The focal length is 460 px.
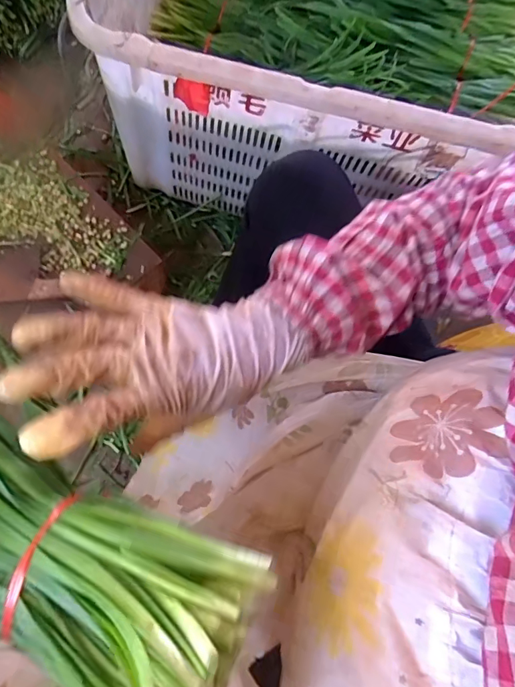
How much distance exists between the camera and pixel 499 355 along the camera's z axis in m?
0.297

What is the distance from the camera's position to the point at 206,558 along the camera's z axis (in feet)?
0.674

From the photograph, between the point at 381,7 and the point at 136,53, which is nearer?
the point at 136,53

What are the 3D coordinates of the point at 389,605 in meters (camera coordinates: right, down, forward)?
(0.054, 0.113, 0.206)

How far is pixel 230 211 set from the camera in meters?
0.865

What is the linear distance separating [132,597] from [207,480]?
439mm

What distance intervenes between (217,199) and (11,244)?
367 mm

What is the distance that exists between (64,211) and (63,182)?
5.8 centimetres

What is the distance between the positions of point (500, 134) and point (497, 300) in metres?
0.386

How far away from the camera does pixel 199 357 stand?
0.279m

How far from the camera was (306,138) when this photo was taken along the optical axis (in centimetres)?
64.6

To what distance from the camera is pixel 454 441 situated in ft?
0.780

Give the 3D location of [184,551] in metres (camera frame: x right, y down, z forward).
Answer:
(-0.036, 0.096, 0.206)

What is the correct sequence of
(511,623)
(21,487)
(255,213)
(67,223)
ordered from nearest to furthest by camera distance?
(511,623)
(21,487)
(255,213)
(67,223)

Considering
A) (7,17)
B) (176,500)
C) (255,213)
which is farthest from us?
(7,17)

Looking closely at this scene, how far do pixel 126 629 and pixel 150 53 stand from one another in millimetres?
592

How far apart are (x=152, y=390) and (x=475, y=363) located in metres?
0.192

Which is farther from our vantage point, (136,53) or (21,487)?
(136,53)

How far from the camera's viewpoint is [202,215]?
88.4 cm

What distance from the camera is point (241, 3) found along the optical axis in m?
0.762

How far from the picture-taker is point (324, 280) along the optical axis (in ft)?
1.012

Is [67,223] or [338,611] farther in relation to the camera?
[67,223]

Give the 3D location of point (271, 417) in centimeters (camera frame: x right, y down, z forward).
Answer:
(0.8, 8.0, 50.1)
